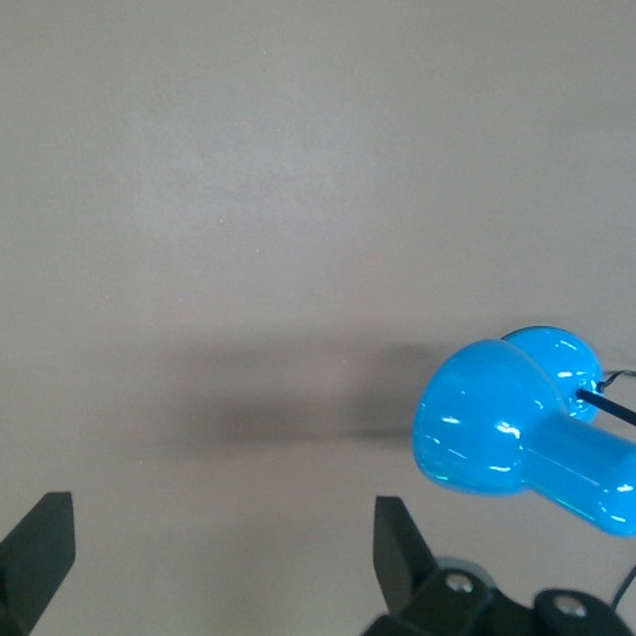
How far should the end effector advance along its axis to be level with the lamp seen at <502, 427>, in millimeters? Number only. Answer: 162
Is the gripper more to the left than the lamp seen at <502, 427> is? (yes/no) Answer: yes
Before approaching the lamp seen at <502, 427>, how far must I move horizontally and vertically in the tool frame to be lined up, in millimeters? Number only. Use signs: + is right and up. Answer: [167, -29]
